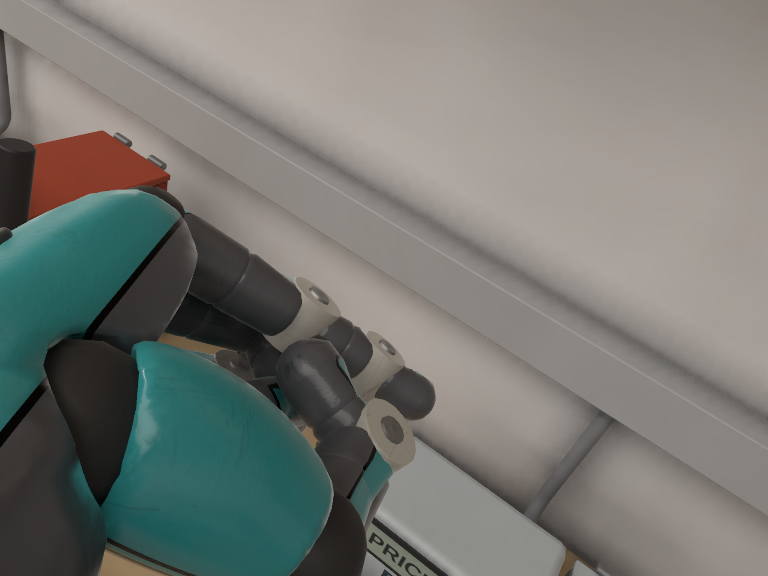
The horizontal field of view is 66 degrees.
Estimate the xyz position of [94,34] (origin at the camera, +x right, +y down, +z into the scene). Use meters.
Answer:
(-0.372, -0.326, 0.765)

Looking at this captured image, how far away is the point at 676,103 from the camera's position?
0.471 meters

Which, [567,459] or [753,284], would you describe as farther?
[567,459]

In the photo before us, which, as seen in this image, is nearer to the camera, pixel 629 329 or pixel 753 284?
pixel 753 284

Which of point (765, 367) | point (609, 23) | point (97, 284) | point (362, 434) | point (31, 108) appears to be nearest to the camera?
point (97, 284)

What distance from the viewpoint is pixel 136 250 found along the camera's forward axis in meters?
0.071

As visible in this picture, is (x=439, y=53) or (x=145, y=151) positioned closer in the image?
(x=439, y=53)

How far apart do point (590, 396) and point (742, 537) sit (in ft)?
0.705

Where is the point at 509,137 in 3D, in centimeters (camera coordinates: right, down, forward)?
(11.7, -14.0, 55.4)

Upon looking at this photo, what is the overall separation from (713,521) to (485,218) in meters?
0.381

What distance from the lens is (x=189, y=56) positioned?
72.8 centimetres

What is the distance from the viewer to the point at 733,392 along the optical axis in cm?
53.7

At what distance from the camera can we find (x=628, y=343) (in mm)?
558

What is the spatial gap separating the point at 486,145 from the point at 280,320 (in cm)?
50.6

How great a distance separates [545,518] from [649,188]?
419 millimetres

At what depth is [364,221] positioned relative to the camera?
0.627 metres

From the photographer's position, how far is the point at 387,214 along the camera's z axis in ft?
2.029

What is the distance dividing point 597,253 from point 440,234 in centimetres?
15.6

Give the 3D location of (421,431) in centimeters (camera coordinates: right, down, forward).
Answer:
(4.8, 18.5, 77.0)

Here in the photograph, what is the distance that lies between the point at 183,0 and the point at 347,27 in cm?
23.4

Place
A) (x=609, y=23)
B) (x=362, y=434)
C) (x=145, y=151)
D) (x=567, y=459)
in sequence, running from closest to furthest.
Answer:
(x=362, y=434)
(x=609, y=23)
(x=567, y=459)
(x=145, y=151)

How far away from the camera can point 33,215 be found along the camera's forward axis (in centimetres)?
57.1

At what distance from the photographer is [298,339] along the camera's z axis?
101mm
